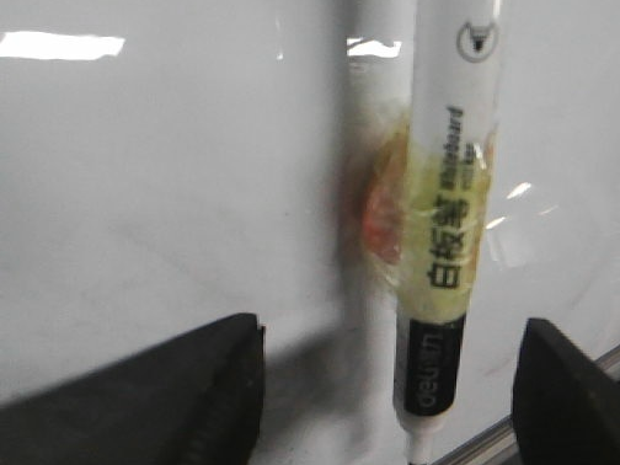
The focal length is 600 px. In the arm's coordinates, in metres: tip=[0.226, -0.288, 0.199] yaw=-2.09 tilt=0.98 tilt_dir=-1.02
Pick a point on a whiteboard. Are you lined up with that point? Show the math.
Whiteboard: at (181, 183)
Spot straight below the gripper: (305, 378)
Error right in the image ≈ -0.045 m
Error up in the image ≈ 0.023 m
Image right, in the arm's axes = (cos(yaw), sin(yaw)) = (cos(-2.09), sin(-2.09)) = (-0.496, -0.868)
Image up, in the arm's axes = (-sin(yaw), cos(yaw)) = (0.868, -0.496)
Move = error right × image right + error up × image up = -0.045 × (-0.496, -0.868) + 0.023 × (0.868, -0.496) = (0.042, 0.028) m
New position = tip + move = (0.226, -0.288) + (0.042, 0.028) = (0.268, -0.260) m
Distance to move = √(0.042² + 0.028²) = 0.050 m
Lined up (within 0.02 m)? 0.050 ≥ 0.02, so no
